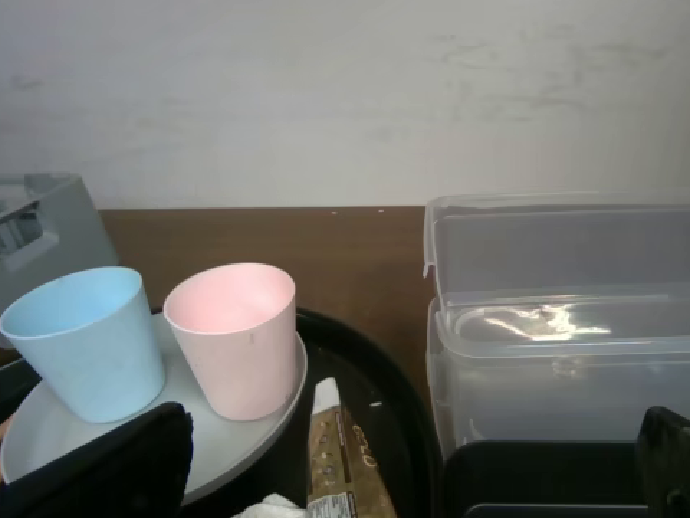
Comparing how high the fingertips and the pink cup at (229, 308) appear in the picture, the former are lower.
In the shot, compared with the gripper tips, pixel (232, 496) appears lower.
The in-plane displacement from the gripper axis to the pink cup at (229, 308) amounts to 0.126 m left and 0.093 m down.
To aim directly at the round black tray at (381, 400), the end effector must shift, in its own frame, down.
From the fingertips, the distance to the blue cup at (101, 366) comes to 0.270 m.
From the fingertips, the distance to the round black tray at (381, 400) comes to 0.236 m.
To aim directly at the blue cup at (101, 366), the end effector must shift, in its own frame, down.
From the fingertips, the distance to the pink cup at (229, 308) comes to 0.255 m.
